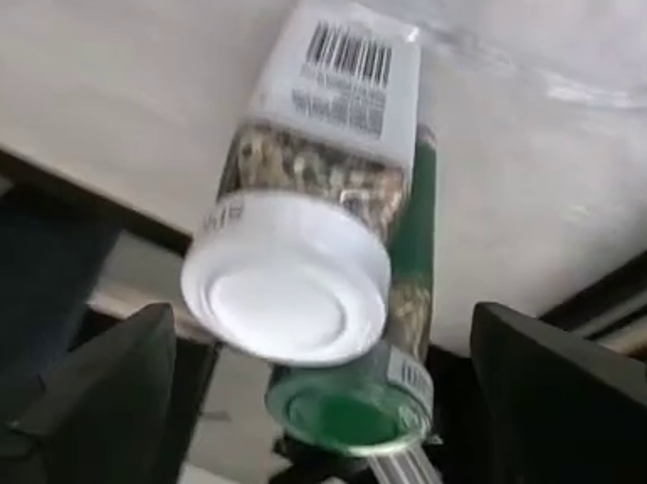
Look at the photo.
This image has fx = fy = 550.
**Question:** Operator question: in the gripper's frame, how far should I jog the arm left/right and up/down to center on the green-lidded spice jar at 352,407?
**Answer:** 1.2 centimetres right; 4.2 centimetres down.

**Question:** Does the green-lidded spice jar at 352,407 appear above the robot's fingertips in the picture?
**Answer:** No.

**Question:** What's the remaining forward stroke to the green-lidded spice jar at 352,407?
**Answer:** Approx. 2.8 centimetres.

